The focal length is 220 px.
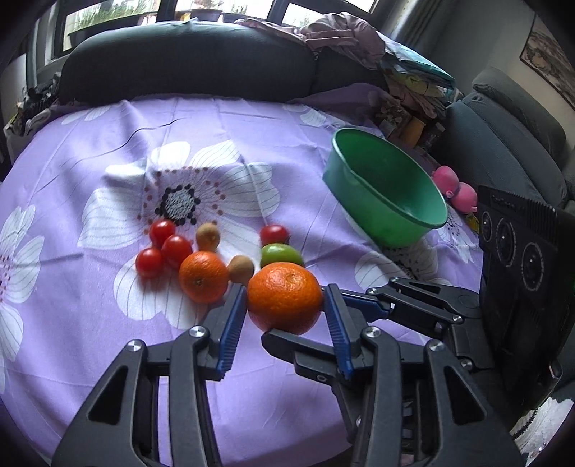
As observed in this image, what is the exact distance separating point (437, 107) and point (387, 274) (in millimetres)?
817

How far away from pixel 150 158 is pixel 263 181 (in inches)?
5.78

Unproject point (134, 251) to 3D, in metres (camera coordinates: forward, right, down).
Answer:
(0.174, -0.148, 0.016)

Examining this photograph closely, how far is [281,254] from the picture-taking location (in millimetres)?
198

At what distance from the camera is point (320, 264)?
22.6 centimetres

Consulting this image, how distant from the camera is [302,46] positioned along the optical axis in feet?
1.50

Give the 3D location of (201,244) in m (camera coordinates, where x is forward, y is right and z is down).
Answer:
(0.197, -0.082, 0.009)

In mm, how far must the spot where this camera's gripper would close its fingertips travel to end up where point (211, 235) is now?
105

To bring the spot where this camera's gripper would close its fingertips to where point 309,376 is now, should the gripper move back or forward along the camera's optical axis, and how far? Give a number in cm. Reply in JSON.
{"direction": "back", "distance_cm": 4.7}

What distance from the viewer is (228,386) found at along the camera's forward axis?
0.13m

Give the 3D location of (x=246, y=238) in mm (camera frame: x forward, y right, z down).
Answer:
(231, -45, 3)

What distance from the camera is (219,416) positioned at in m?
0.10

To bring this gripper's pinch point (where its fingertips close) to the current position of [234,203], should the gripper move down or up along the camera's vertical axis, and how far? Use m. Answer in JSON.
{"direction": "up", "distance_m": 0.070}

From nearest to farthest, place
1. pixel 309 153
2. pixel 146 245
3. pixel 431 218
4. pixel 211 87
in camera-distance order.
pixel 146 245 < pixel 431 218 < pixel 309 153 < pixel 211 87

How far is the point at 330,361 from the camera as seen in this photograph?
0.09m

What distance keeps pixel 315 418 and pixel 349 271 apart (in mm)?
146

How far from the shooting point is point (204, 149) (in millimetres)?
270

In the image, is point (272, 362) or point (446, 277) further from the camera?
point (446, 277)

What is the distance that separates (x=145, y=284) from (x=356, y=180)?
0.23m

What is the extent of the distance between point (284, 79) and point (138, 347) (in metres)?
0.64

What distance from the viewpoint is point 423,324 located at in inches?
4.43

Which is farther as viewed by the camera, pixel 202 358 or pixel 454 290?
pixel 454 290

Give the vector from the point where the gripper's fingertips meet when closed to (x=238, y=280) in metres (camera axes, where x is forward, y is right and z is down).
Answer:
(0.056, -0.043, 0.005)

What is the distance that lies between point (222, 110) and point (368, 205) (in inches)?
14.04

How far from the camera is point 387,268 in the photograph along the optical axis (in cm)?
21.6

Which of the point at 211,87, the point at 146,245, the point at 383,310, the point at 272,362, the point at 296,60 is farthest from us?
the point at 296,60

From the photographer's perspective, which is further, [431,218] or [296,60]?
[296,60]
